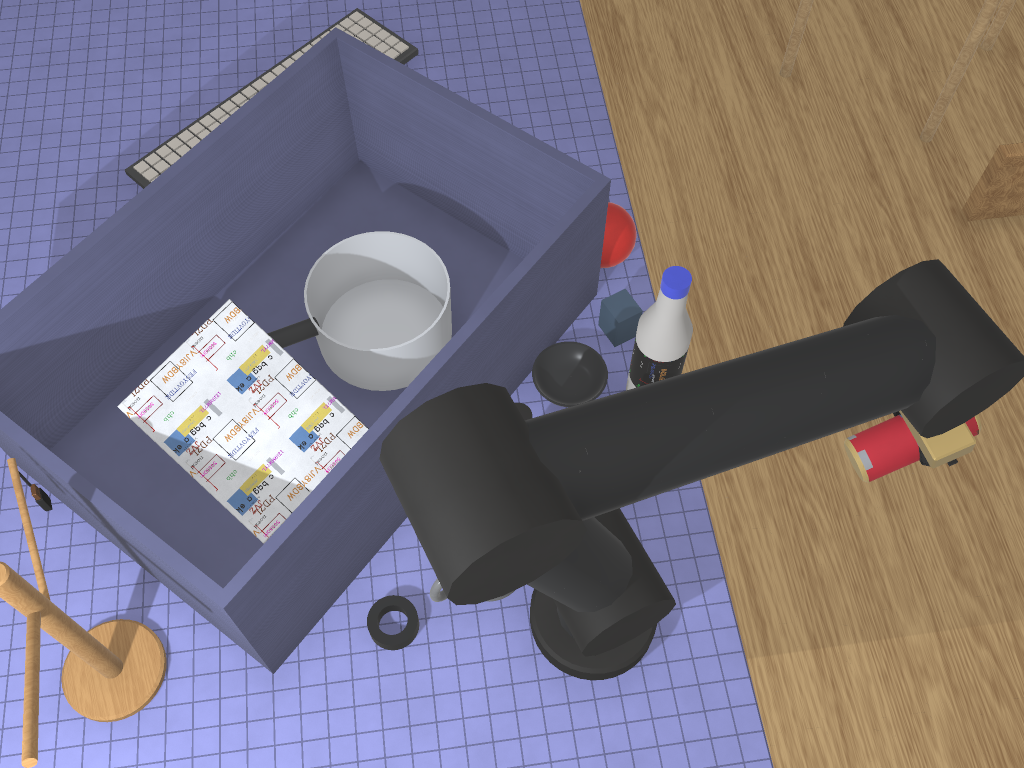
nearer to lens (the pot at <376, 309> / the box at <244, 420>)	The box.
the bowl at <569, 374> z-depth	4.2ft.
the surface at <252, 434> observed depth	3.5ft.
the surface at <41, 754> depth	3.5ft.
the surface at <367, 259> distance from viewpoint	4.3ft.
